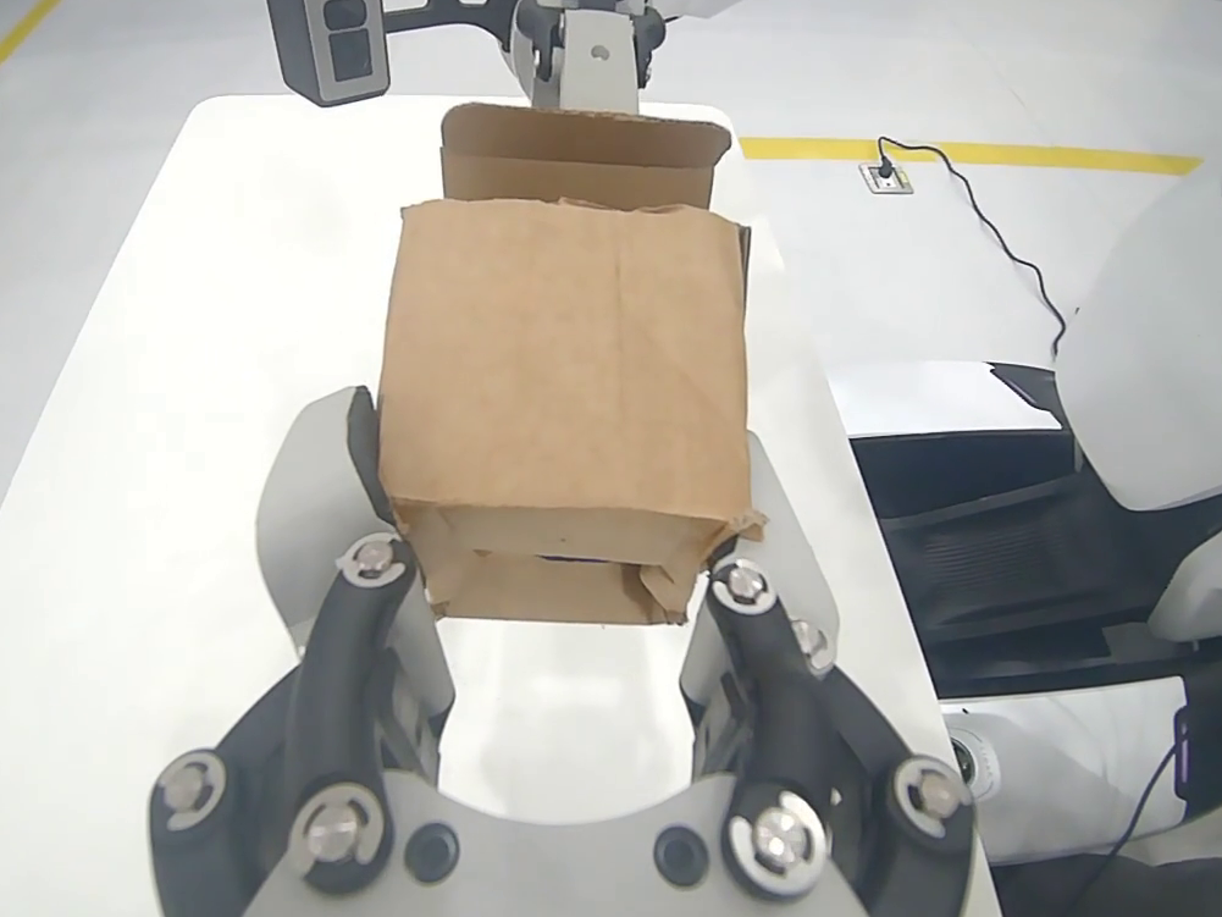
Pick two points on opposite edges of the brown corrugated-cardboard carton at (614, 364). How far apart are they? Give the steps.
Real span ≈ 6.9 cm
Edge pixels: (383, 364), (745, 364)
Apparent span = 745 - 383 = 362 px
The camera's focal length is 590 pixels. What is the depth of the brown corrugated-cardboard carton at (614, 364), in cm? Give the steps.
Depth = focal length × real span / apparent span = 590 × 6.9 / 362 = 11.2 cm
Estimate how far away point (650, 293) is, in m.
0.115
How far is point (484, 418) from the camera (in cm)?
10.8
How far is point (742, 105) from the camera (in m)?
1.759
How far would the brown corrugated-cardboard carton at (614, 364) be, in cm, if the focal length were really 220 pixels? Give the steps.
Depth = focal length × real span / apparent span = 220 × 6.9 / 362 = 4.2 cm
